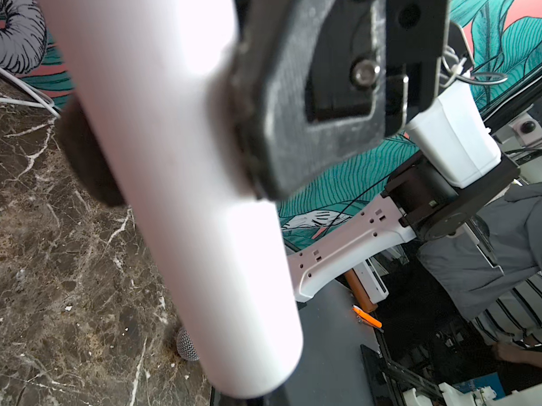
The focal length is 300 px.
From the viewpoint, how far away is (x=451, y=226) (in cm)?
36.1

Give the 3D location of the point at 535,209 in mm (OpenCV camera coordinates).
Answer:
(936, 21, 1108)

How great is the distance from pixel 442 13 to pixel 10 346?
448 mm

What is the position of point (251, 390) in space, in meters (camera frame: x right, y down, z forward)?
(-0.004, 0.036, 0.060)

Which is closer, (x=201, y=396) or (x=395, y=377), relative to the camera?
(x=201, y=396)

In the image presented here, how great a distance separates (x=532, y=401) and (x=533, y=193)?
680 mm

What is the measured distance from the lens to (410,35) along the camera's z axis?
8.9 cm

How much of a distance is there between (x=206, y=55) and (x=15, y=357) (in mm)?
421

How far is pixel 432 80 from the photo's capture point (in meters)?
0.097

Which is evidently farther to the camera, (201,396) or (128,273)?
(128,273)

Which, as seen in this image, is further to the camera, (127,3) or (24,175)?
(24,175)

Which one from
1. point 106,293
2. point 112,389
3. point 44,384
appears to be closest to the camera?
point 44,384

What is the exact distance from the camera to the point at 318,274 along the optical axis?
427 millimetres

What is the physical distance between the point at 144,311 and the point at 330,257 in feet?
0.947

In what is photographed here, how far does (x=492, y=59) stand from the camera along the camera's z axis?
0.613 metres

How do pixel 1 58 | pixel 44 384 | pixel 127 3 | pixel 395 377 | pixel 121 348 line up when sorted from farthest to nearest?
1. pixel 395 377
2. pixel 1 58
3. pixel 121 348
4. pixel 44 384
5. pixel 127 3

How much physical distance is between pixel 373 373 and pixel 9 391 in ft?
2.412

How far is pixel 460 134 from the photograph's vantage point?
0.262 m

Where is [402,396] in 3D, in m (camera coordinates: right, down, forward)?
(0.340, 0.475, 0.791)

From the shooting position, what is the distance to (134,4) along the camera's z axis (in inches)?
1.28

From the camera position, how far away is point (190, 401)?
1.350 feet

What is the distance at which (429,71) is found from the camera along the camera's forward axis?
0.095m

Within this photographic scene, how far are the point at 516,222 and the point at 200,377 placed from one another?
1.213 m
